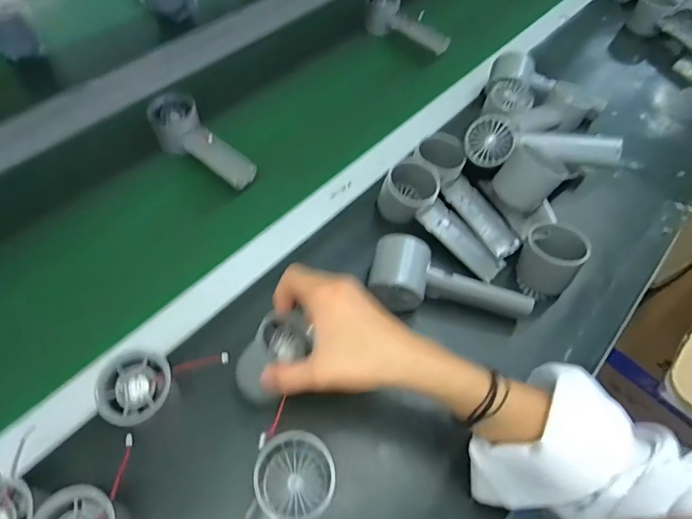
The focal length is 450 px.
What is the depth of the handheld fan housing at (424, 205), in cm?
49.7
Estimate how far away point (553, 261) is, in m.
0.440
